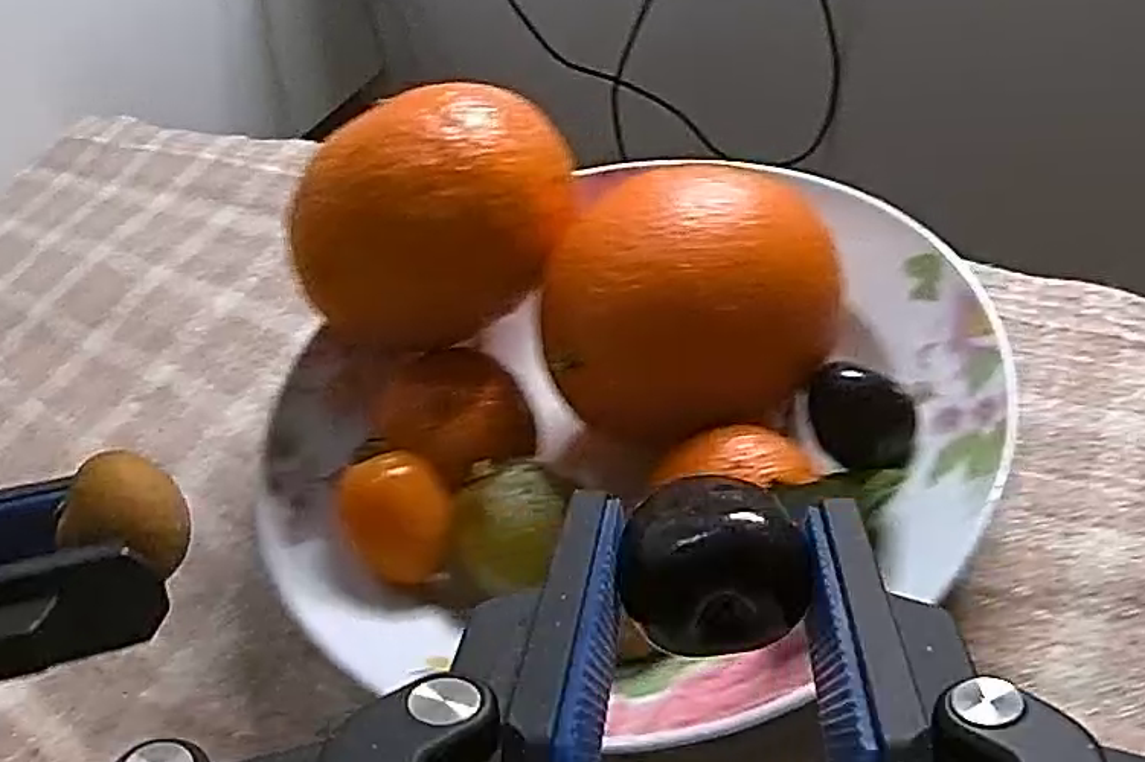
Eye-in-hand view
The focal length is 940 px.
[request] Which horizontal direction in the frame leads the big orange at pixel x=429, y=214 to the floral white plate at pixel x=920, y=323?
[reply] right
[request] Does the big orange at pixel x=429, y=214 have a width smaller than 140 mm? (Y/N)
[reply] Y
